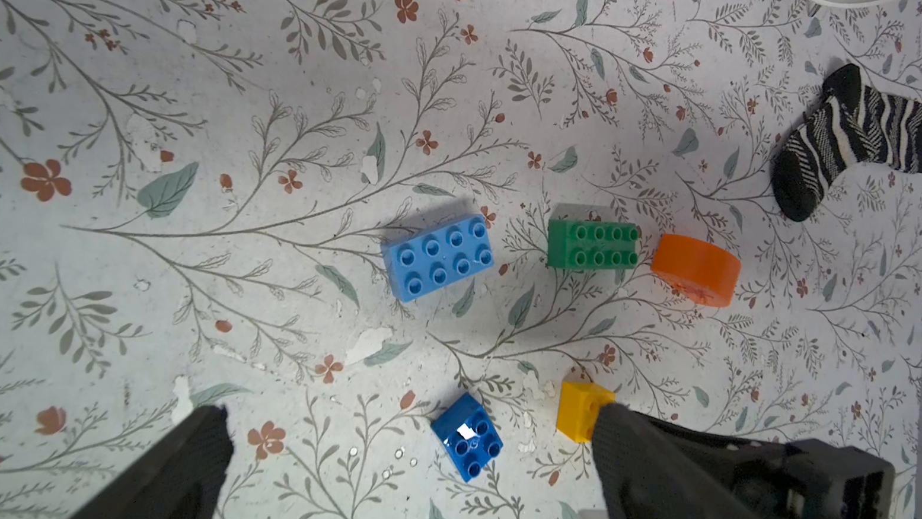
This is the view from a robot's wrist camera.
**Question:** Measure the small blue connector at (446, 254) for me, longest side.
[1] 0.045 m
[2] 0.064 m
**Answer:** [2]

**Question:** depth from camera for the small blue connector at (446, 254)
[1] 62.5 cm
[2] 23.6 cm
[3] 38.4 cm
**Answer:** [2]

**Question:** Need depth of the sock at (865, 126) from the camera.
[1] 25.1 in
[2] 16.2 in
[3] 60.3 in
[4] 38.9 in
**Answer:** [2]

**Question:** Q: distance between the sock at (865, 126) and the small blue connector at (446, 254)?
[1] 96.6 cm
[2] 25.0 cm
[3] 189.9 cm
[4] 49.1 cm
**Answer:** [4]

